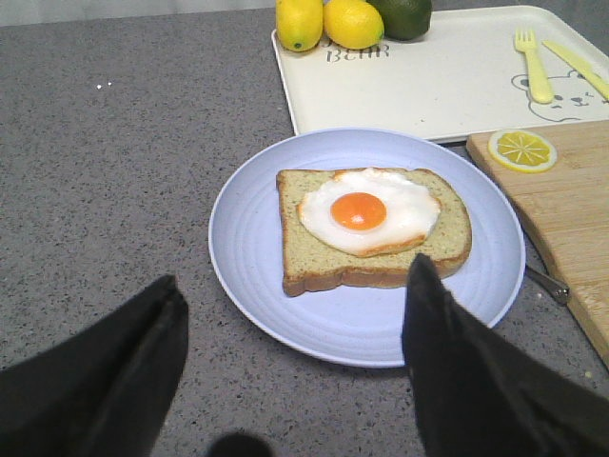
Farther one, the surface at (462, 45) or the surface at (221, 437)?

the surface at (462, 45)

Farther one, the surface at (64, 433) or the surface at (310, 59)?

the surface at (310, 59)

Farther one, the surface at (421, 70) or the surface at (471, 204)?

the surface at (421, 70)

Quick one: depth of the surface at (324, 316)? No need to be exact. Don't use digits.

thirty-two centimetres

How far is it from the surface at (471, 204) over to the surface at (421, 70)? No need to be exact. Don't use digits.

twenty-three centimetres

Please estimate how far the surface at (310, 59) lies from the surface at (64, 433). No need to be exact. Don't use digits.

fifty-five centimetres

